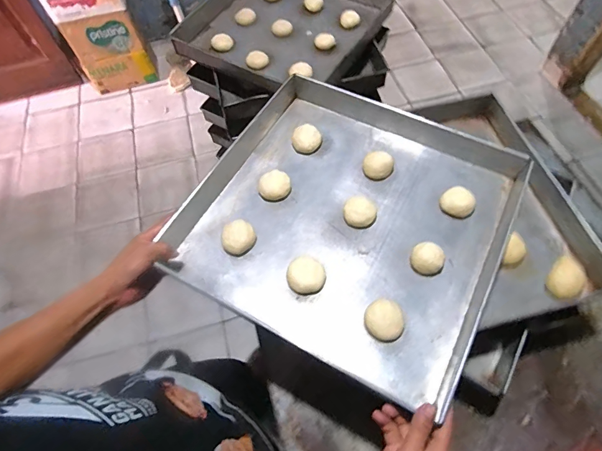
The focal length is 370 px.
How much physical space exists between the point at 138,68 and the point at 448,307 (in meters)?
2.177

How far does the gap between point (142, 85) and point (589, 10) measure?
2.328m

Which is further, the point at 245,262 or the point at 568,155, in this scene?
the point at 568,155

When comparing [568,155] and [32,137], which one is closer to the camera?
[568,155]

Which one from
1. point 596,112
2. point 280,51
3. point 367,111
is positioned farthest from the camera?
point 596,112

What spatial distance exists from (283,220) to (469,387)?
45.8 cm

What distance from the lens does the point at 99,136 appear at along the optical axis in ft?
6.881

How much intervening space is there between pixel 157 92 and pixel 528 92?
208.9 centimetres

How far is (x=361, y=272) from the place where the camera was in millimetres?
597

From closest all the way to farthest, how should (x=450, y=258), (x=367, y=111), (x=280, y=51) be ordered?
(x=450, y=258)
(x=367, y=111)
(x=280, y=51)

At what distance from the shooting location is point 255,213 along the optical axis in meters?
0.662

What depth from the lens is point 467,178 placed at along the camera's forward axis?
664mm

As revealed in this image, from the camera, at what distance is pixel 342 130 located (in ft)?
2.351

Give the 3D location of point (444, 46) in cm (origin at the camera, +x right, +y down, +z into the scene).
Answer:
(87.4, -108.6, 226.1)

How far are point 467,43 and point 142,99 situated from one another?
195.9 cm

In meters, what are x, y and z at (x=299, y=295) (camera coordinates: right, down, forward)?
(-0.002, 0.110, 0.587)

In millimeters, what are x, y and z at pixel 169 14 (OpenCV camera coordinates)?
(-715, -1147, 2023)

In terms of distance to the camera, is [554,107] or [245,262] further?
[554,107]

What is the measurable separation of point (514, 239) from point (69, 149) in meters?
2.214

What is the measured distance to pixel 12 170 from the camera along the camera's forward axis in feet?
6.583

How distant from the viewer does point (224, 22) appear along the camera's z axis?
1.138 metres

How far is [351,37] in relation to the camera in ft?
3.230

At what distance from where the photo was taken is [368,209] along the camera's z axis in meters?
0.620
